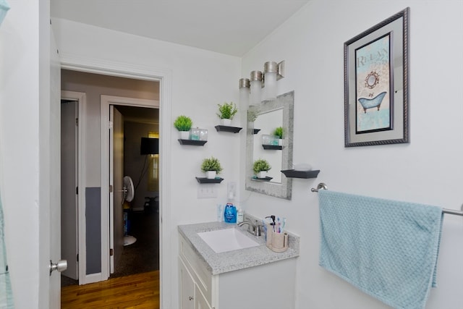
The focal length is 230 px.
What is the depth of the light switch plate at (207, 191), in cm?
199.6
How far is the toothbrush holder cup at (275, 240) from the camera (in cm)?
140.8
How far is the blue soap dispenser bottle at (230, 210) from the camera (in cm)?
195.8
